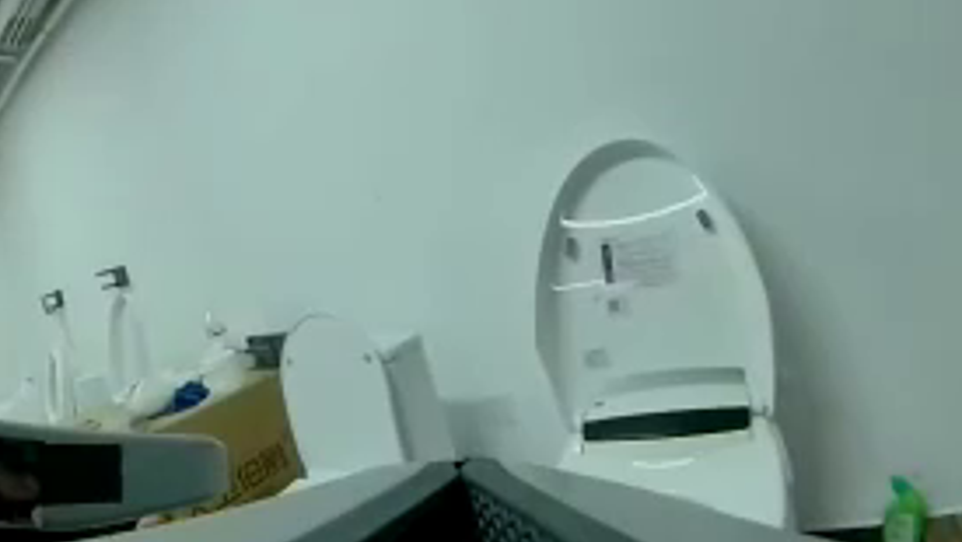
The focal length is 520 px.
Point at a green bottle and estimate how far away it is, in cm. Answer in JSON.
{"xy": [904, 519], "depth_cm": 75.1}
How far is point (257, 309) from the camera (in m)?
1.710
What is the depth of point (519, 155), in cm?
117.0
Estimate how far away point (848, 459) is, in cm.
85.9
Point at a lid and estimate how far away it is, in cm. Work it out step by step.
Position in the image: (648, 281)
Endpoints: (541, 290), (757, 270)
Span in the image = √((757 - 541)² + (290 - 270)²) = 217 px
Actual span ≈ 40.8 cm
Distance = focal length × actual span / span in the image = 520 × 40.8 / 217 = 97.8 cm
